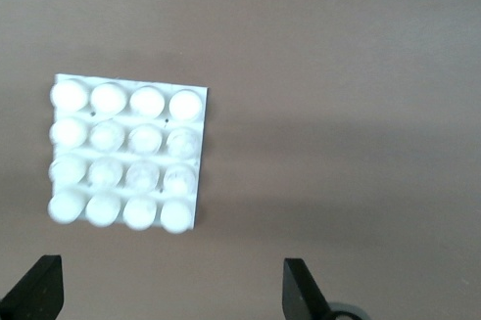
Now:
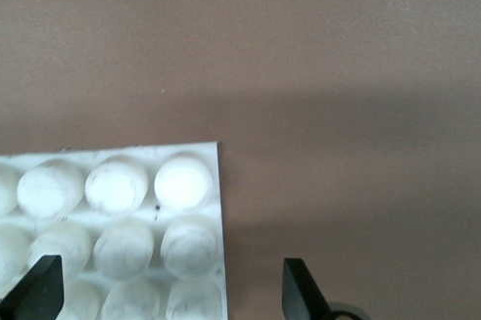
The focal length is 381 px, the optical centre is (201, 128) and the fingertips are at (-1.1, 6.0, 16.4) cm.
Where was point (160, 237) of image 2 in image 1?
[165, 138]
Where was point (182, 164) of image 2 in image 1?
[186, 94]
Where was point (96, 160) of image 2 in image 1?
[136, 87]
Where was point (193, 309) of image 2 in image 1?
[179, 177]
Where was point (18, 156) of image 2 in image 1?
[90, 77]
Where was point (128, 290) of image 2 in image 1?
[145, 162]
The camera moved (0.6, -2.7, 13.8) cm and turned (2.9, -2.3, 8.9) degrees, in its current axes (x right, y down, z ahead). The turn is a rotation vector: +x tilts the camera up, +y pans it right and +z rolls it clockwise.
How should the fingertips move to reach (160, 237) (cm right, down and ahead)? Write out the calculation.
In image 1: (165, 138)
Lens distortion: small
With the camera's turn undone = (165, 138) rotated by (-2.9, 2.3, -8.9) degrees = (184, 161)
Disparity in y = 161 - 237 = -76 px
Pixels from centre = 161 - 128 = 33 px
Depth = (focal length · move down - pixels from centre · move ahead) / disparity = (381 · (-2.7) - 33 · 13.8) / (-76) = (-1028.7 - 455.4) / (-76) = -1484.1 / (-76) = 19.5 cm
Right of the camera = (x - centre x) · depth / focal length = (160 - 201) · 19.5 / 381 = -2.1 cm
Down from the camera = (y - centre y) · depth / focal length = (237 - 128) · 19.5 / 381 = 5.6 cm
Offset = (right, down, depth) - fingertips = (-2.1, 5.6, 19.5) - (-1.1, 6.0, 16.4) = (-1.0, -0.4, 3.1) cm
Between the fingers? no
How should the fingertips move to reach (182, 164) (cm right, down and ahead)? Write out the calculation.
In image 1: (186, 94)
Lens distortion: small
With the camera's turn undone = (186, 94) rotated by (-2.9, 2.3, -8.9) degrees = (198, 115)
Disparity in y = 115 - 164 = -49 px
Pixels from centre = 115 - 128 = -13 px
Depth = (focal length · move down - pixels from centre · move ahead) / disparity = (381 · (-2.7) - (-13) · 13.8) / (-49) = (-1028.7 - (-179.4)) / (-49) = -849.3 / (-49) = 17.3 cm
Right of the camera = (x - centre x) · depth / focal length = (182 - 201) · 17.3 / 381 = -0.9 cm
Down from the camera = (y - centre y) · depth / focal length = (164 - 128) · 17.3 / 381 = 1.6 cm
Offset = (right, down, depth) - fingertips = (-0.9, 1.6, 17.3) - (-1.1, 6.0, 16.4) = (0.2, -4.4, 0.9) cm
Between the fingers? no
